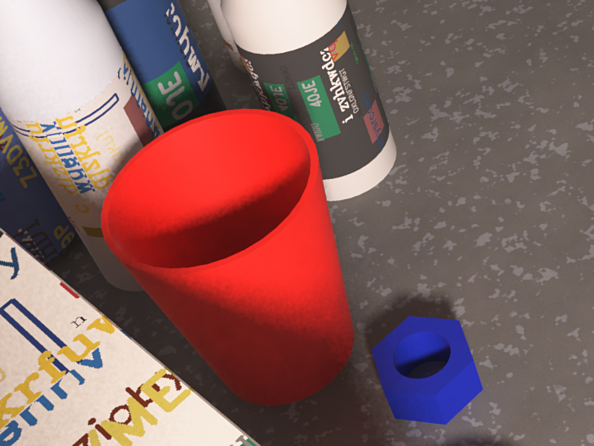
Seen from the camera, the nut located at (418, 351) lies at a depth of 52.4 cm.
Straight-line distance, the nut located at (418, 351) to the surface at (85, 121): 17.5 cm.
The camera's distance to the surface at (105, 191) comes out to 56.6 cm.
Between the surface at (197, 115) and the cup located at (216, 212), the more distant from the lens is the surface at (197, 115).
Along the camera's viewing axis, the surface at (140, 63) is 60.6 cm out.
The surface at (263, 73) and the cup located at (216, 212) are 7.0 cm apart.
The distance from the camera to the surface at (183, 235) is 54.1 cm.
